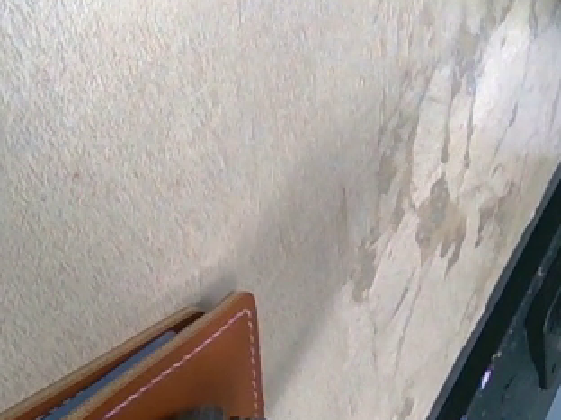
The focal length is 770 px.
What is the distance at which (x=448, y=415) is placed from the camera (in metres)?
0.33

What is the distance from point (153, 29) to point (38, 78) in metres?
0.03

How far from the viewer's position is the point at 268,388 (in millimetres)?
194

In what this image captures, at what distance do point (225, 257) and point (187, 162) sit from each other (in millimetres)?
26

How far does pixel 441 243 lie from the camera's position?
273mm

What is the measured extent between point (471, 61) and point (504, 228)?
9.6cm

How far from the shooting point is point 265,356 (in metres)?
0.19

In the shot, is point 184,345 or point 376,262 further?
point 376,262

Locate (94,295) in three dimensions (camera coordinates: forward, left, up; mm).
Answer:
(137, 33, -15)

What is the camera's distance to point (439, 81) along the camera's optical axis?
23.9cm

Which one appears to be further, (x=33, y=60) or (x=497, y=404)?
(x=497, y=404)

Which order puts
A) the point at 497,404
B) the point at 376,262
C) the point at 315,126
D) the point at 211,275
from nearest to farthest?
the point at 211,275
the point at 315,126
the point at 376,262
the point at 497,404

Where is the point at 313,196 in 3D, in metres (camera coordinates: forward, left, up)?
(0.192, -0.008, 0.003)

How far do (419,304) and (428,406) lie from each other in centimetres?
5.8

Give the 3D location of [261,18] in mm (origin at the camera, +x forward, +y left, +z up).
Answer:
(160, 4, 38)

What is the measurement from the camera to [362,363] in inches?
9.40

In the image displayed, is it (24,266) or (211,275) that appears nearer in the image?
(24,266)

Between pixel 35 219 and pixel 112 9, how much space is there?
0.04 m

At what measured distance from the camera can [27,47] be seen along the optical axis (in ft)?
0.38

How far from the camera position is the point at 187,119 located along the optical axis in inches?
5.83

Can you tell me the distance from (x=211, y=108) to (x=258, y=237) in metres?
0.04

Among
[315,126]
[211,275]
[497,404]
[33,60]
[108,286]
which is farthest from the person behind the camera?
[497,404]

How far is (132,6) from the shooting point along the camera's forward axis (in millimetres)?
131
